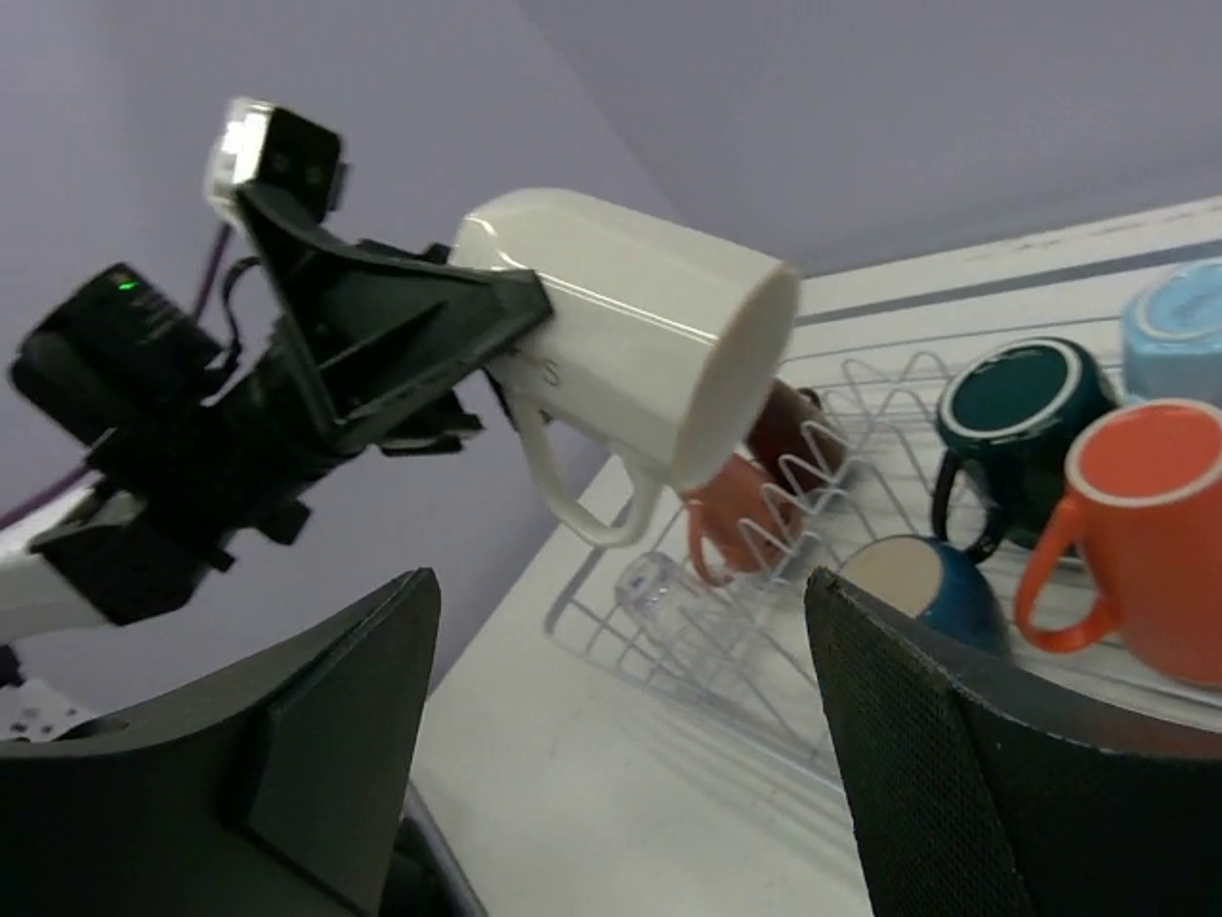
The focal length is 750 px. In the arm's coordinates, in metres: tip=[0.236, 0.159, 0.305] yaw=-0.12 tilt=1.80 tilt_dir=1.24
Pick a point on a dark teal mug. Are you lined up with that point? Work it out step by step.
Dark teal mug: at (1012, 411)
Spot straight below the gripper: below the picture
Offset right in the picture ~ 0.093 m
Offset up in the picture ~ 0.212 m
Picture right, in the arm's axes = (cos(yaw), sin(yaw)) = (cos(-0.12), sin(-0.12)) = (0.993, -0.120)
Picture up, in the arm's axes = (-sin(yaw), cos(yaw)) = (0.120, 0.993)
Move = offset right * picture right + offset up * picture up = 0.093 * (0.993, -0.120) + 0.212 * (0.120, 0.993) = (0.118, 0.199) m
Target = tip + move = (0.236, 0.159) + (0.118, 0.199) = (0.354, 0.358) m
Length of the move = sqrt(0.118**2 + 0.199**2) = 0.231 m
Lined up (within 0.02 m)? 0.231 >= 0.02, so no
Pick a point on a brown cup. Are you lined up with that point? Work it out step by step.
Brown cup: at (774, 438)
Spot straight below the gripper: below the picture
Offset right in the picture ~ -0.036 m
Offset up in the picture ~ 0.358 m
Picture right, in the arm's axes = (cos(yaw), sin(yaw)) = (cos(-0.12), sin(-0.12)) = (0.993, -0.120)
Picture up, in the arm's axes = (-sin(yaw), cos(yaw)) = (0.120, 0.993)
Move = offset right * picture right + offset up * picture up = -0.036 * (0.993, -0.120) + 0.358 * (0.120, 0.993) = (0.007, 0.360) m
Target = tip + move = (0.236, 0.159) + (0.007, 0.360) = (0.243, 0.519) m
Length of the move = sqrt(0.007**2 + 0.360**2) = 0.360 m
Lined up (within 0.02 m)? 0.360 >= 0.02, so no
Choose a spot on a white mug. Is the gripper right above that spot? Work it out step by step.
White mug: at (655, 358)
Spot straight below the gripper: below the picture
Offset right in the picture ~ 0.011 m
Offset up in the picture ~ 0.085 m
Picture right, in the arm's axes = (cos(yaw), sin(yaw)) = (cos(-0.12), sin(-0.12)) = (0.993, -0.120)
Picture up, in the arm's axes = (-sin(yaw), cos(yaw)) = (0.120, 0.993)
Move = offset right * picture right + offset up * picture up = 0.011 * (0.993, -0.120) + 0.085 * (0.120, 0.993) = (0.021, 0.083) m
Target = tip + move = (0.236, 0.159) + (0.021, 0.083) = (0.257, 0.242) m
Length of the move = sqrt(0.021**2 + 0.083**2) = 0.086 m
Lined up (within 0.02 m)? 0.086 >= 0.02, so no
